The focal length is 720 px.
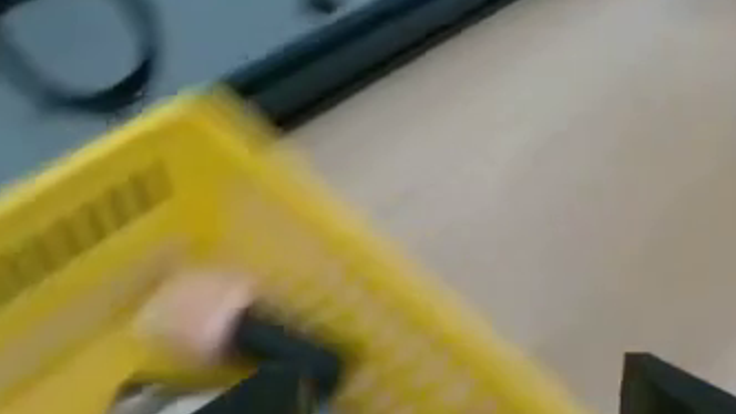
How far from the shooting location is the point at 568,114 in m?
0.283

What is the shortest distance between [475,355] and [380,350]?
0.030 m

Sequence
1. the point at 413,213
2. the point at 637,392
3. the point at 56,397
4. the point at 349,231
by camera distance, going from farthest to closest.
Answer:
the point at 413,213 > the point at 56,397 > the point at 349,231 > the point at 637,392

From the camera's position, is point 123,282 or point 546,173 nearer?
point 123,282

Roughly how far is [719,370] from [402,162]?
126mm

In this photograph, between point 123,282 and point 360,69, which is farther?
point 360,69

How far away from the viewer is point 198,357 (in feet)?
0.598

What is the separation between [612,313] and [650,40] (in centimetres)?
14.5

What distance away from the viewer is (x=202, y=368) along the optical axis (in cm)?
18.3

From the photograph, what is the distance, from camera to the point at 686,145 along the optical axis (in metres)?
0.281

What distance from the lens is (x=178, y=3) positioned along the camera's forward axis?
4.840 ft

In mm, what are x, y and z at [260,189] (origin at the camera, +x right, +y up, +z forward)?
(-26, 4, 179)

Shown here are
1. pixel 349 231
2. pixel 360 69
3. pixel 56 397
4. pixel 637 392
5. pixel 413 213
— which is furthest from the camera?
pixel 360 69

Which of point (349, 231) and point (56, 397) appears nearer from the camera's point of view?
point (349, 231)

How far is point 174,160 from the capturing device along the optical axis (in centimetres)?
18.6

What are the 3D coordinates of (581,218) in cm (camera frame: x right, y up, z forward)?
(7.6, -0.4, 25.2)

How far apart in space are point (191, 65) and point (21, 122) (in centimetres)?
31.4

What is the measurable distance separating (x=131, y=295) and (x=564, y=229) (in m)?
0.143

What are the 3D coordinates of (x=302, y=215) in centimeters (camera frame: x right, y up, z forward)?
(-1.5, -0.2, 17.3)

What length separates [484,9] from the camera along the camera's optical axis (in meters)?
0.309

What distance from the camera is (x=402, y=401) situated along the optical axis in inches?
7.07

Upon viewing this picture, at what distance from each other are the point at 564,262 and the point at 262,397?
0.567 feet

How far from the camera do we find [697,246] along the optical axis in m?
0.251
